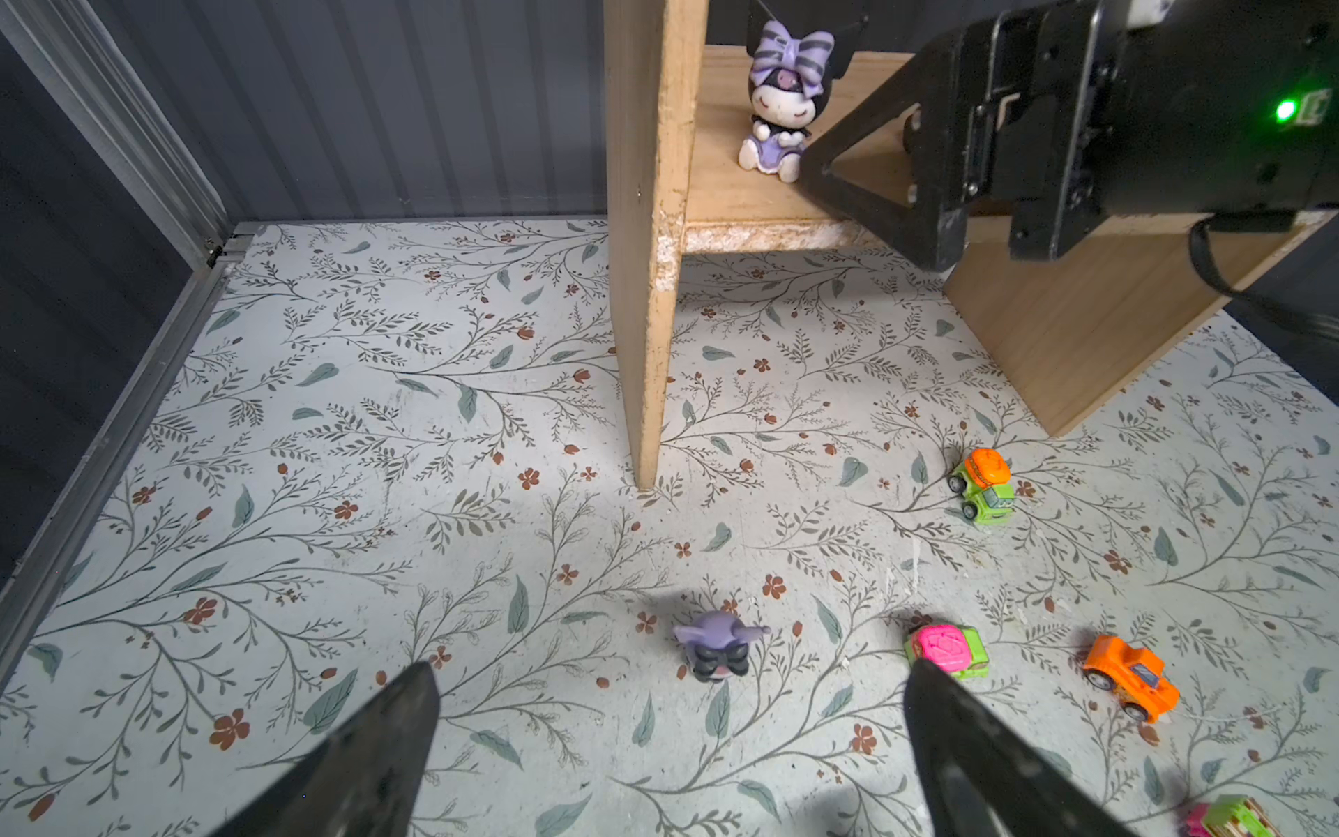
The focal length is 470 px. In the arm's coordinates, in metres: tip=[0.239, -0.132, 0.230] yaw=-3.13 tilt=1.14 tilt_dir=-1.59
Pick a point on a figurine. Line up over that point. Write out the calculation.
Figurine: at (718, 637)
Where the gripper would land: (638, 774)
Offset right in the image ≈ 0.042 m
Offset up in the image ≈ 0.056 m
Image right, in the arm's axes = (cos(yaw), sin(yaw)) = (cos(-3.13), sin(-3.13)) = (-1.000, -0.012)
Image up, in the arm's axes = (-sin(yaw), cos(yaw)) = (0.012, -1.000)
Move = offset right × image right + offset up × image up = 0.042 × (-1.000, -0.012) + 0.056 × (0.012, -1.000) = (-0.041, -0.057) m
New position = tip + move = (0.239, -0.132) + (-0.041, -0.057) = (0.198, -0.189) m
Distance to move = √((-0.041)² + (-0.057)²) = 0.070 m
Lined up before moving (within 0.02 m)? 0.070 ≥ 0.02, so no
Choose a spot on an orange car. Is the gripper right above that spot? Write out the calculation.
Orange car: at (1123, 669)
Where the gripper would land: (638, 774)
Offset right in the image ≈ 0.309 m
Offset up in the image ≈ 0.049 m
Image right, in the arm's axes = (cos(yaw), sin(yaw)) = (cos(-3.13), sin(-3.13)) = (-1.000, -0.012)
Image up, in the arm's axes = (-sin(yaw), cos(yaw)) = (0.012, -1.000)
Move = offset right × image right + offset up × image up = 0.309 × (-1.000, -0.012) + 0.049 × (0.012, -1.000) = (-0.308, -0.053) m
New position = tip + move = (0.239, -0.132) + (-0.308, -0.053) = (-0.069, -0.185) m
Distance to move = √((-0.308)² + (-0.053)²) = 0.313 m
Lined up (within 0.02 m)? 0.313 ≥ 0.02, so no
